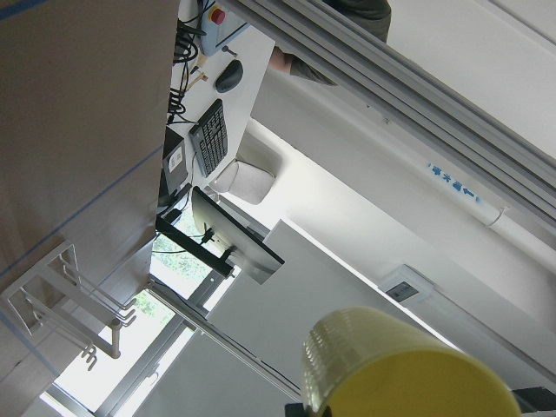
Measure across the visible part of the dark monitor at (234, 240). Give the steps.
Real size ≈ 31.5 cm
Endpoints: (192, 204), (272, 273)
Size in the image = √((272 − 192)² + (273 − 204)²) = 106 px
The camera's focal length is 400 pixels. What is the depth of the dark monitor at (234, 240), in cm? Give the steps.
Distance = focal length × real size / size in the image = 400 × 31.5 / 106 = 118.9 cm
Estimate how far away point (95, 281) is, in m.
0.979
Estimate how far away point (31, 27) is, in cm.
37.9
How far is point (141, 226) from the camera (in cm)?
100.9
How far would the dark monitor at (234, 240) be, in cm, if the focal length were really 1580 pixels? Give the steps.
Distance = focal length × real size / size in the image = 1580 × 31.5 / 106 = 469.5 cm
